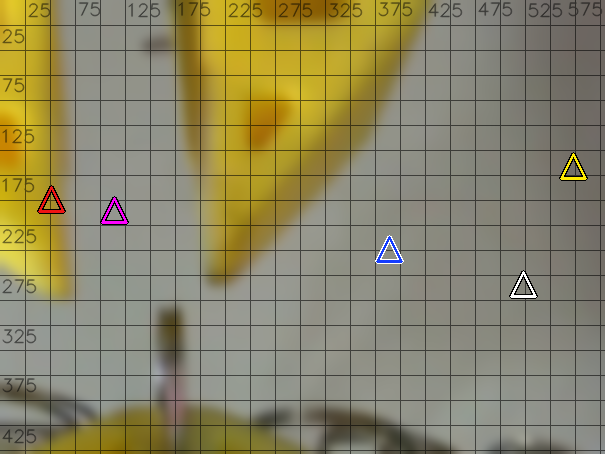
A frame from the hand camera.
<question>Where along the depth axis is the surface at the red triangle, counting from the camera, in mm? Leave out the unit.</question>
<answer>81</answer>
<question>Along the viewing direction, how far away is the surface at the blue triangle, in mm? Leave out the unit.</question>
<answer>317</answer>
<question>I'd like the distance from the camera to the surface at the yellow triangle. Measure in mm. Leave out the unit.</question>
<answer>344</answer>
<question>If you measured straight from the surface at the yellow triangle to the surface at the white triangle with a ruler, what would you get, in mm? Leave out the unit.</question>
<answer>58</answer>
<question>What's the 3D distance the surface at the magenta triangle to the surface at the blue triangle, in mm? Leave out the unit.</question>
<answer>101</answer>
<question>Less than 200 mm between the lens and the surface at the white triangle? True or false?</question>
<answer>False.</answer>
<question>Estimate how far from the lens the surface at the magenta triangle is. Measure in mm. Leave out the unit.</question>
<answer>314</answer>
